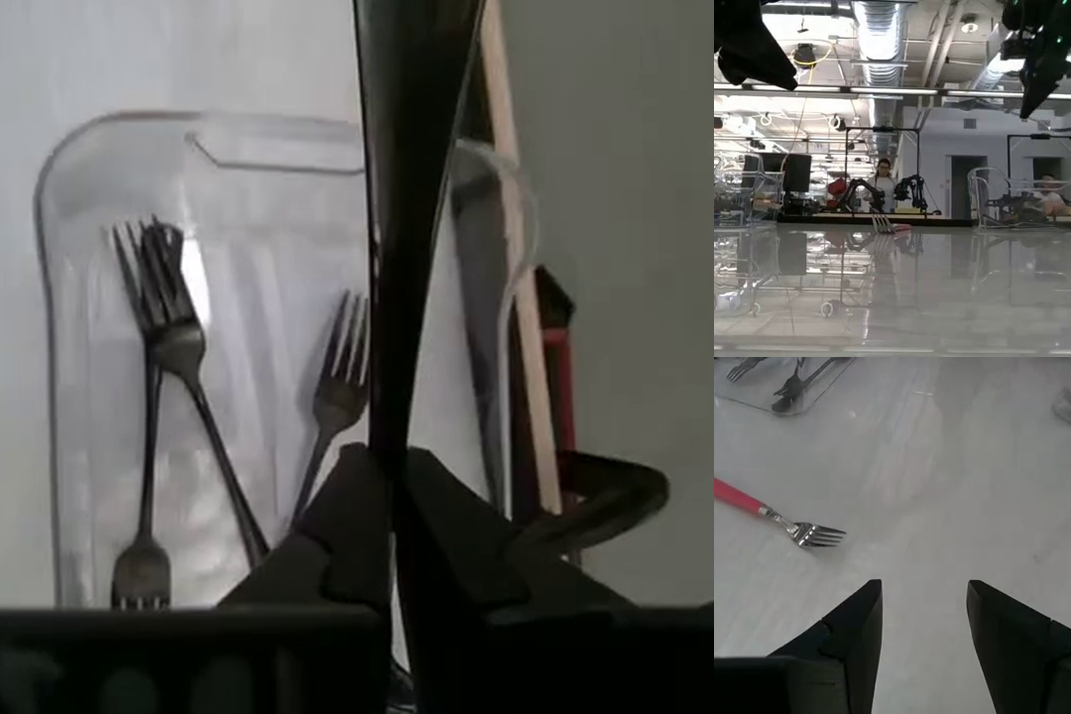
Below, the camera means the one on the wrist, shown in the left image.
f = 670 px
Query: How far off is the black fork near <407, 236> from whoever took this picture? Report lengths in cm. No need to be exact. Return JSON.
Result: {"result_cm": 8}
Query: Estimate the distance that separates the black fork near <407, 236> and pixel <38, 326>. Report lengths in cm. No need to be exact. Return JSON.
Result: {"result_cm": 25}
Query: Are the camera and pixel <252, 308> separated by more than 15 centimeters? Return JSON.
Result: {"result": true}
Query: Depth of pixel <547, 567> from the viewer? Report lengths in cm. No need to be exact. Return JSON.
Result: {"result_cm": 7}
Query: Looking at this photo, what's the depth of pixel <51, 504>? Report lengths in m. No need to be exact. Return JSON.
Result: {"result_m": 0.28}
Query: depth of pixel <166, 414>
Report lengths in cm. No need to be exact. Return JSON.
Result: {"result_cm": 30}
